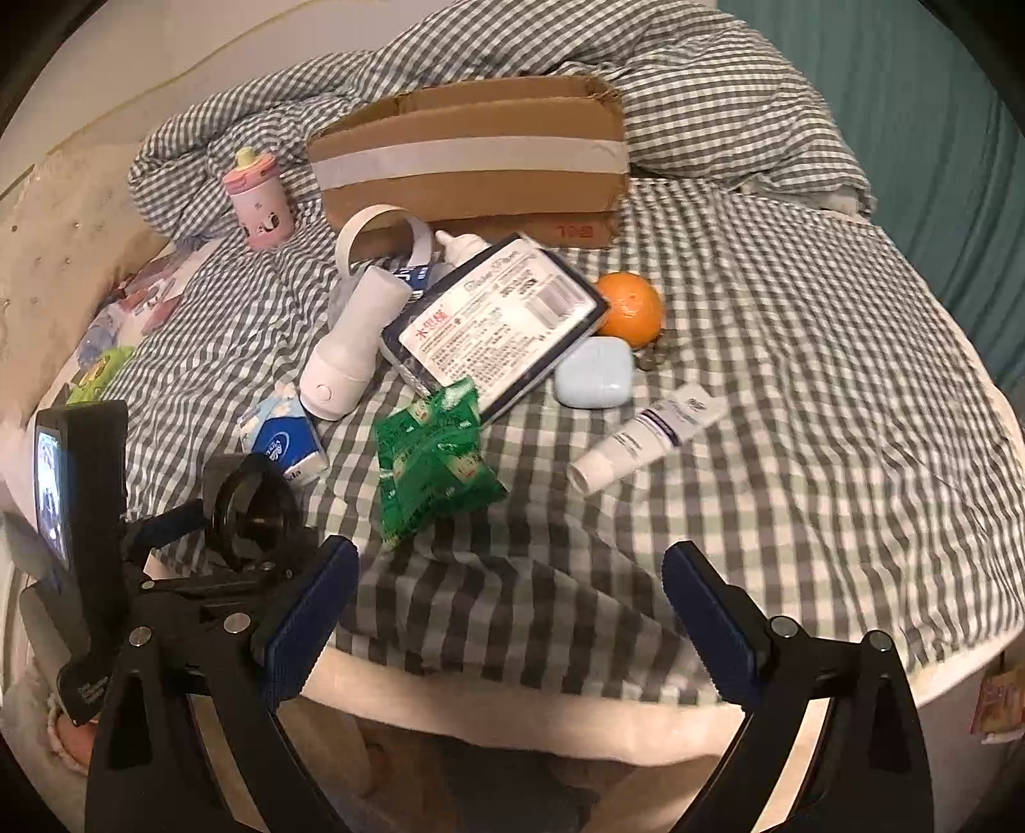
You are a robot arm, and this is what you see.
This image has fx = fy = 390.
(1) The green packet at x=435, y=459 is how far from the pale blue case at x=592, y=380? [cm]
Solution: 10.2 centimetres
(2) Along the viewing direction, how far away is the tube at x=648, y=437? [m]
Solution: 0.205 metres
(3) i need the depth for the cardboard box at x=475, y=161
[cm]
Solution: 25.9 centimetres
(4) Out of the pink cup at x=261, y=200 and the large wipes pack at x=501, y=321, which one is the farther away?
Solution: The pink cup
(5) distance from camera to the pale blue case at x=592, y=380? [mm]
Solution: 222 millimetres
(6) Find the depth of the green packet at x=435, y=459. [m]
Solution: 0.177 metres
